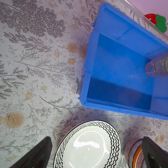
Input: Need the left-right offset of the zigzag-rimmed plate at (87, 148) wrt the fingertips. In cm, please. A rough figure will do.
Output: 3 centimetres left
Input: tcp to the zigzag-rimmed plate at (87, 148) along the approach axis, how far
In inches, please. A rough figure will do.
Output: 5 inches
